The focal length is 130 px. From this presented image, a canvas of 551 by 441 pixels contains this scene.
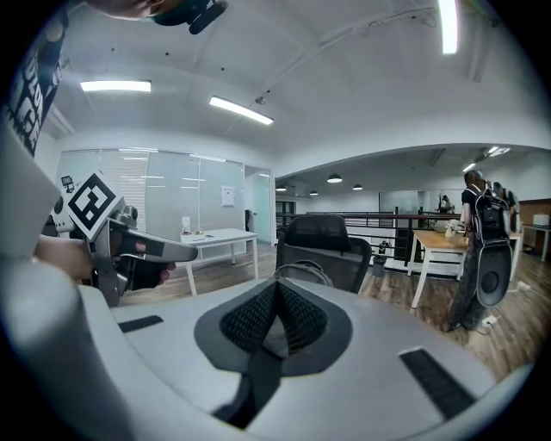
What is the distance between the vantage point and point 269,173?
394.4 centimetres

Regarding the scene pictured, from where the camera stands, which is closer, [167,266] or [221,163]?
[167,266]

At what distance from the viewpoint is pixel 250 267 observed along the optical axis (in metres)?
2.476

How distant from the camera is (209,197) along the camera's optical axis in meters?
2.775

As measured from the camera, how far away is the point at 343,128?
7.663ft

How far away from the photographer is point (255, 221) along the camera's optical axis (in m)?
4.537

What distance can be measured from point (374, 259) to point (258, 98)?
325.4 cm

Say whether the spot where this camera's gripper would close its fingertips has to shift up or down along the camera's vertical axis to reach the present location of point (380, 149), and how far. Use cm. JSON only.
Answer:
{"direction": "up", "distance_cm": 132.0}

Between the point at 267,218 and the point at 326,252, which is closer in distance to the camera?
the point at 326,252

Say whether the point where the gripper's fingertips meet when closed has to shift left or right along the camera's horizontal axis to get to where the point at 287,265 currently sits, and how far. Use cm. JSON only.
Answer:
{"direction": "right", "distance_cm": 5.0}

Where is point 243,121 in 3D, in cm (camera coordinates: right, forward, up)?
(-89.2, 280.1, 239.8)

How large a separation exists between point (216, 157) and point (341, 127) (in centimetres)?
297.2

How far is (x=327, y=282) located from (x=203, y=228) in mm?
2892

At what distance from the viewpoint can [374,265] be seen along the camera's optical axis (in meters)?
1.795

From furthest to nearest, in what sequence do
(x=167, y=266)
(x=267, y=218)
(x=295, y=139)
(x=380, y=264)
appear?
(x=267, y=218) → (x=295, y=139) → (x=380, y=264) → (x=167, y=266)

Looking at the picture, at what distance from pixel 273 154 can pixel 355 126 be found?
8.285ft

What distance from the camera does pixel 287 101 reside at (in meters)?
2.371

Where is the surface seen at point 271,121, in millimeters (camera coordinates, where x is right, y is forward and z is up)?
(-135, 2245, 1906)

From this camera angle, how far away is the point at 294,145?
3.399 meters

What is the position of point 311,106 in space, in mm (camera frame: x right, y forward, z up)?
(791, 2523, 2656)

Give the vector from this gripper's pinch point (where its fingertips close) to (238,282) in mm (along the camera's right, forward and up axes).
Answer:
(-619, 1769, -1002)

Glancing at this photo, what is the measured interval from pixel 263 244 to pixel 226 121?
3.757 meters

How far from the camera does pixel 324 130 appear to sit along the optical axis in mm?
2665

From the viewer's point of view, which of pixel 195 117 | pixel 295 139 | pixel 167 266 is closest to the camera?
pixel 167 266

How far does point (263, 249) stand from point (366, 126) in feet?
12.804

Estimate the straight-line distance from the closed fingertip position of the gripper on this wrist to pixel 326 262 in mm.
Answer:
599

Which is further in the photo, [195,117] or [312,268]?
[195,117]
